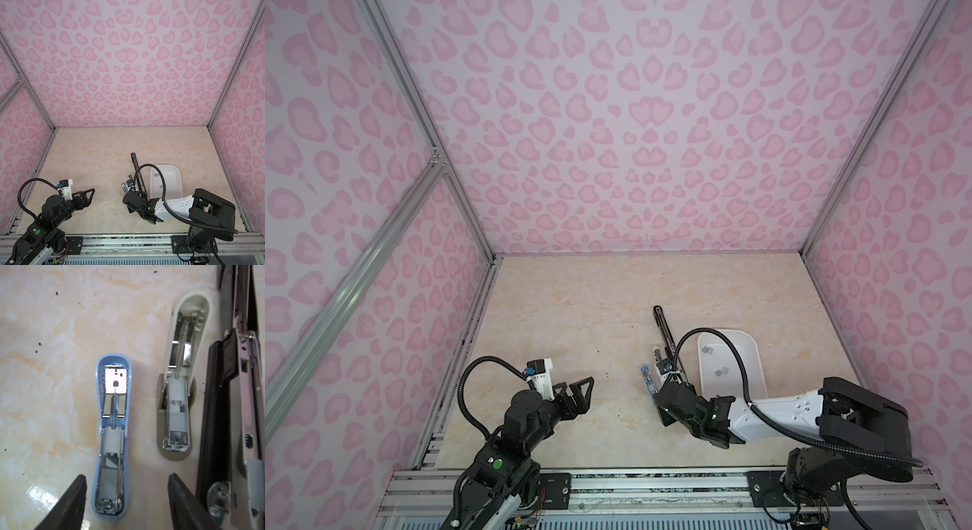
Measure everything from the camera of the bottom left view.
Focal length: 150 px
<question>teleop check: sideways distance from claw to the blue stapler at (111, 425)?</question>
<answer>1.0 cm to the left</answer>
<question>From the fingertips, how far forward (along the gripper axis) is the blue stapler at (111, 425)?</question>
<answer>3.4 cm</answer>
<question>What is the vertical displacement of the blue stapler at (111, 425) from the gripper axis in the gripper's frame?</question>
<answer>1.6 cm up</answer>
